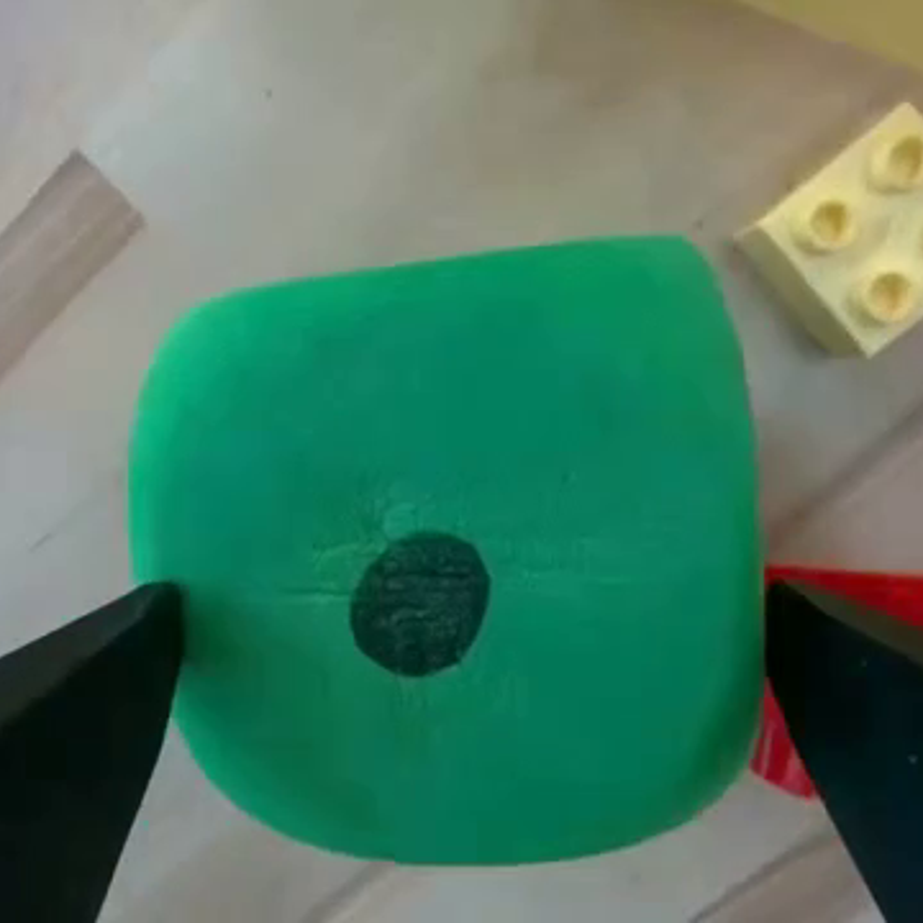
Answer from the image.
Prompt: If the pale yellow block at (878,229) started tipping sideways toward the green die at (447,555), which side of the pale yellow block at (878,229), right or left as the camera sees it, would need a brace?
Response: left

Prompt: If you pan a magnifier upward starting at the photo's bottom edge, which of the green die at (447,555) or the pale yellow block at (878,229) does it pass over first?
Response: the green die

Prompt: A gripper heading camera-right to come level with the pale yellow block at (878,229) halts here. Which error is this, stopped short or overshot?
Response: stopped short

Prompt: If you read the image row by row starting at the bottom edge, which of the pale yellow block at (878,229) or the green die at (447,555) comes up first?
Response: the green die

